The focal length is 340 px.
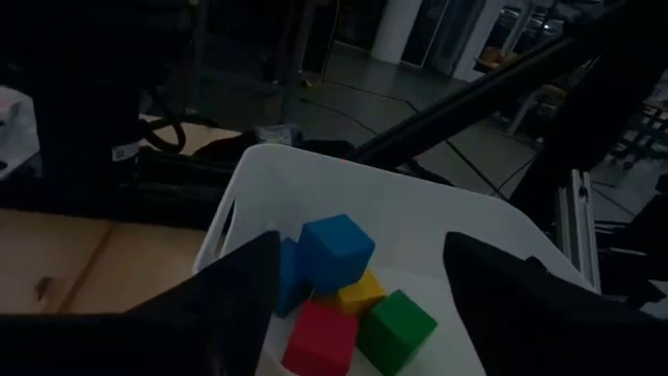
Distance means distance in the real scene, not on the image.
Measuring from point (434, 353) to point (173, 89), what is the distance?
237.5 cm

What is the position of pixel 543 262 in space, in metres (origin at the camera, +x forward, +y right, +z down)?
(0.210, 0.129, 0.045)

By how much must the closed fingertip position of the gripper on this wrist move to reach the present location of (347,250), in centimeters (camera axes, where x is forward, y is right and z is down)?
(6.8, -0.5, 1.2)

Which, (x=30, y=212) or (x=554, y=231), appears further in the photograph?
(x=554, y=231)

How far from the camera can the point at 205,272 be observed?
0.075m

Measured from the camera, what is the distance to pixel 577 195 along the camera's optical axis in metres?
0.269

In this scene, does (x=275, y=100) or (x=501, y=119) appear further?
(x=501, y=119)

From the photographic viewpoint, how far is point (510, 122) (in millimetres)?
4377

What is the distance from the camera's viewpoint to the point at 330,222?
19.1 centimetres

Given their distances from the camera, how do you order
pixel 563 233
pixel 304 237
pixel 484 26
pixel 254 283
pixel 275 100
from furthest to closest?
pixel 484 26 > pixel 275 100 > pixel 563 233 > pixel 304 237 > pixel 254 283

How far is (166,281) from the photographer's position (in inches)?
8.11

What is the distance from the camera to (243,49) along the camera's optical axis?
231.5 centimetres

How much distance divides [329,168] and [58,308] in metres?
0.168

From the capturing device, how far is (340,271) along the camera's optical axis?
179mm

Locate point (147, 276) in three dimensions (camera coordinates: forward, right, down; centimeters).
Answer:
(20.5, -11.5, 5.2)

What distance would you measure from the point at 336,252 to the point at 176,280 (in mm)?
107

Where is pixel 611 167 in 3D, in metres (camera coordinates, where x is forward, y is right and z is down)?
(3.802, 3.126, -0.268)

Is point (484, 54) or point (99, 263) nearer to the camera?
point (99, 263)

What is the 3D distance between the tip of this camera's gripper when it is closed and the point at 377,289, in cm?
9.5

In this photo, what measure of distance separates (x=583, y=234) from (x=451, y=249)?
0.224 meters

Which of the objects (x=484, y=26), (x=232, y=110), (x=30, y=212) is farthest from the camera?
(x=484, y=26)

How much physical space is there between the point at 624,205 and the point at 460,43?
2.885m

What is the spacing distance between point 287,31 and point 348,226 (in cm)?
230.4

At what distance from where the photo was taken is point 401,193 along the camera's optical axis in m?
0.237

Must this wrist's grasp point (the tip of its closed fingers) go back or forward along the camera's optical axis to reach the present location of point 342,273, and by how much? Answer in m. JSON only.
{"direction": "forward", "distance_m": 0.072}

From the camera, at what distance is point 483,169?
2910 millimetres

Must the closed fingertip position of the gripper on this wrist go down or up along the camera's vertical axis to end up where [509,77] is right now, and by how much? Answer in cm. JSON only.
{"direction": "up", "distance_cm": 9.4}
